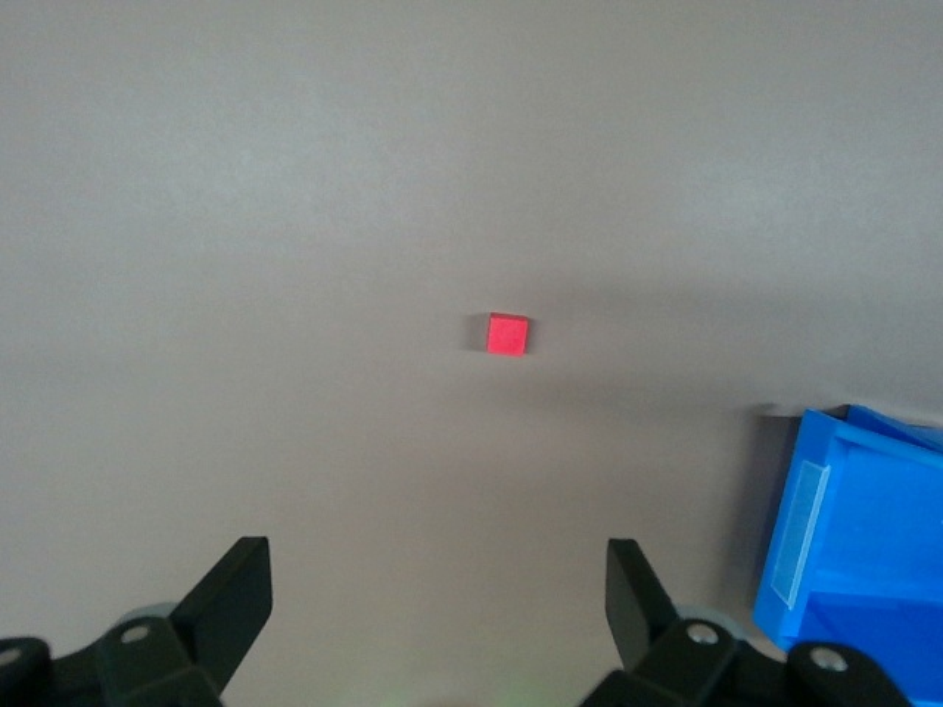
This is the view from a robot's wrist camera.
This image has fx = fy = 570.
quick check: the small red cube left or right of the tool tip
Right.

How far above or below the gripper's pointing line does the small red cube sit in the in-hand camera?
Up by 59mm.

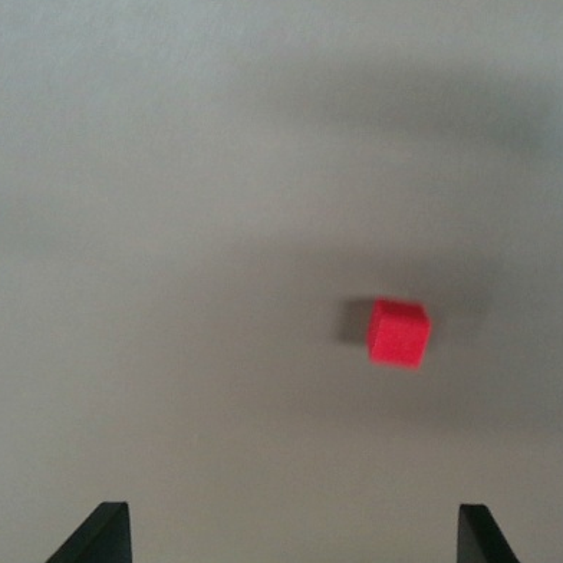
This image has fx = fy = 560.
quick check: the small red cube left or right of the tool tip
Right.

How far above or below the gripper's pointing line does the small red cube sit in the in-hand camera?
Up by 46mm.

